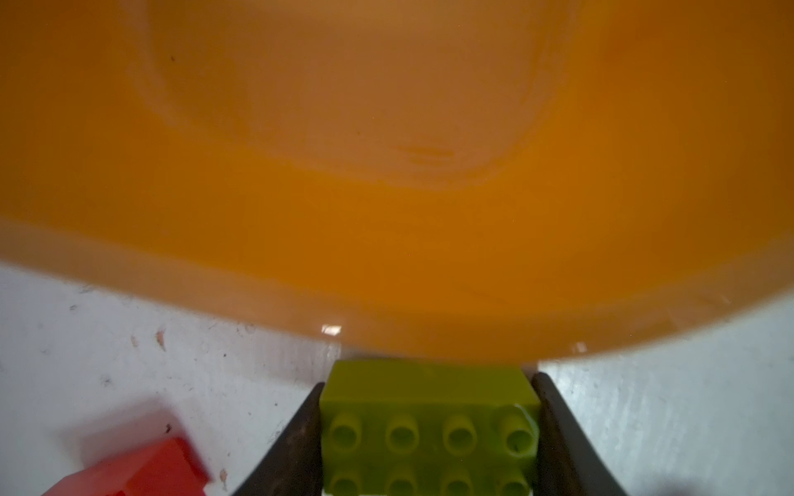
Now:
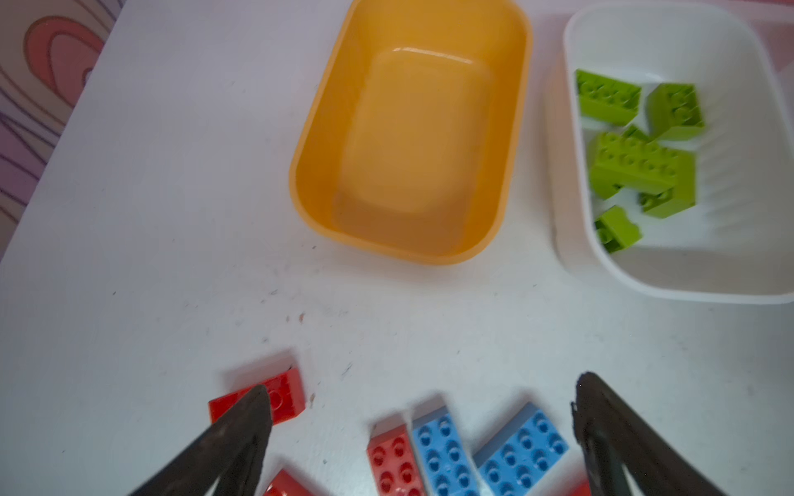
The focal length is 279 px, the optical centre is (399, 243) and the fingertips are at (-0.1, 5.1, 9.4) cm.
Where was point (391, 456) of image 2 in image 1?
out of view
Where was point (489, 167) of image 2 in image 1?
out of view
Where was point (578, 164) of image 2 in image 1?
out of view
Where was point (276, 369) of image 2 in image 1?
[144, 431]
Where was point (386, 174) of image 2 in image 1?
out of view
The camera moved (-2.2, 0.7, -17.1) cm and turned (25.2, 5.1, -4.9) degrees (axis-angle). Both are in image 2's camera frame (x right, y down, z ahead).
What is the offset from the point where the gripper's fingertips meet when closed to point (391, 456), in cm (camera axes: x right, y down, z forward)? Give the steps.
Same point in image 1: out of view, so can't triangulate
Depth by eye ≈ 20.5 cm
Right of the camera ≈ -0.6 cm
Down from the camera ≈ 14.7 cm
Offset = (right, down, depth) − fingertips = (-0.6, 14.7, 20.5) − (-0.1, 5.1, 9.4) = (-0.5, 9.6, 11.1) cm
Is that point where the fingertips would close? no
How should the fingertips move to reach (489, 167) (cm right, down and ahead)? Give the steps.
Same point in image 1: out of view, so can't triangulate
Depth by eye ≈ 25.2 cm
Right of the camera ≈ 8.1 cm
Down from the camera ≈ -6.4 cm
Offset = (right, down, depth) − fingertips = (8.1, -6.4, 25.2) − (-0.1, 5.1, 9.4) = (8.2, -11.5, 15.8) cm
Is that point where the fingertips would close? no
